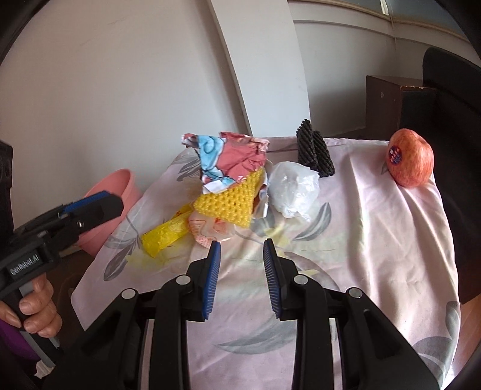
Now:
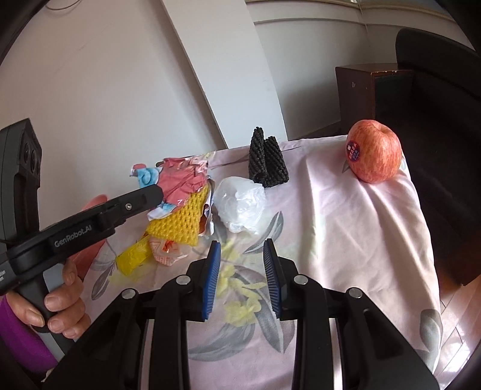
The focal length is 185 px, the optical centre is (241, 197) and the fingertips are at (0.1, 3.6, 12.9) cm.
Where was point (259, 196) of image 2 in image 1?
[316, 183]
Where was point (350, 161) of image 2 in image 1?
[390, 164]
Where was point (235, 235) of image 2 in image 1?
[283, 221]
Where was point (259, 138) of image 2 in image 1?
[309, 130]
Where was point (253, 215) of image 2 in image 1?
[307, 202]
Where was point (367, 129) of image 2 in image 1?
[409, 137]
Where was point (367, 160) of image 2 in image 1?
[407, 165]
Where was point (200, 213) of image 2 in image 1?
[254, 193]
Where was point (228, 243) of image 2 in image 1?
[277, 228]
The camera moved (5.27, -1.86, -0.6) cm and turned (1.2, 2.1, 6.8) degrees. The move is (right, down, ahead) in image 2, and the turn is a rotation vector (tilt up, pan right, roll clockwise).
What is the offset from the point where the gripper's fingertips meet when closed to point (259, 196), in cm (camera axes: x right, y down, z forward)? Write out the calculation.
Match in image 1: (316, 183)
Lens distortion: too large to triangulate
Depth by eye: about 19.7 cm
Right of the camera = (x - centre x) * depth / focal length = (259 - 241) * 19.7 / 185 = 1.9 cm
Down from the camera = (y - centre y) * depth / focal length = (196 - 197) * 19.7 / 185 = -0.1 cm
Offset = (right, down, depth) - fingertips = (1.9, -0.1, 19.7) - (0.1, 3.6, 12.9) = (1.8, -3.7, 6.8) cm
Between the fingers? no
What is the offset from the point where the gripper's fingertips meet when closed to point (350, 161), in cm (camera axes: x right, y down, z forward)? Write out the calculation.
Match in image 1: (390, 164)
Lens distortion: too large to triangulate
Depth by eye: about 20.5 cm
Right of the camera: about 14.0 cm
Down from the camera: about -4.7 cm
Offset = (right, down, depth) - fingertips = (14.0, -4.7, 20.5) - (0.1, 3.6, 12.9) = (13.9, -8.3, 7.6) cm
Between the fingers? no
